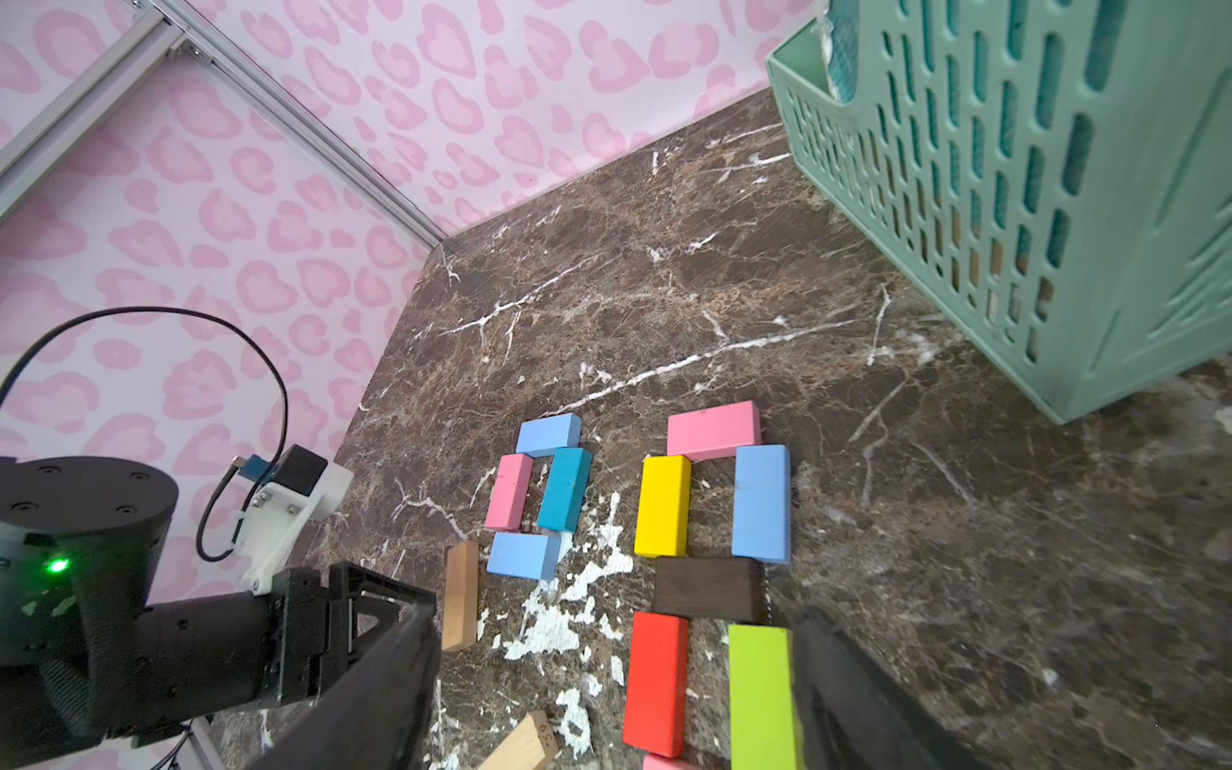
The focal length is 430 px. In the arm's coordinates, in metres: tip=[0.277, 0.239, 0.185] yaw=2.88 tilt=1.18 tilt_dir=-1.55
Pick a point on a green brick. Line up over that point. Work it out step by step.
Green brick: pixel (759, 694)
Going straight down, the gripper lands at: (814, 684)
Offset right in the picture ≈ -0.023 m
Offset up in the picture ≈ -0.004 m
Picture right, in the arm's axes = (cos(yaw), sin(yaw)) = (cos(2.88), sin(2.88)) = (-0.966, 0.259)
Picture up, in the arm's axes = (-sin(yaw), cos(yaw)) = (-0.259, -0.966)
Move = offset right × picture right + offset up × picture up = -0.023 × (-0.966, 0.259) + (-0.004) × (-0.259, -0.966) = (0.023, -0.002) m
Target = tip + move = (0.277, 0.239) + (0.023, -0.002) = (0.300, 0.237) m
Length of the move = √(0.023² + (-0.002)²) = 0.023 m
Already lined up (within 0.02 m)? 0.023 ≥ 0.02, so no
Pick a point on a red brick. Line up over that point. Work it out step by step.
Red brick: pixel (658, 680)
Going straight down, the gripper lands at: (814, 684)
Offset right in the picture ≈ -0.078 m
Offset up in the picture ≈ 0.003 m
Picture right, in the arm's axes = (cos(yaw), sin(yaw)) = (cos(2.88), sin(2.88)) = (-0.966, 0.259)
Picture up, in the arm's axes = (-sin(yaw), cos(yaw)) = (-0.259, -0.966)
Move = offset right × picture right + offset up × picture up = -0.078 × (-0.966, 0.259) + 0.003 × (-0.259, -0.966) = (0.075, -0.023) m
Target = tip + move = (0.277, 0.239) + (0.075, -0.023) = (0.352, 0.216) m
Length of the move = √(0.075² + (-0.023)²) = 0.078 m
Already lined up (within 0.02 m)? 0.078 ≥ 0.02, so no
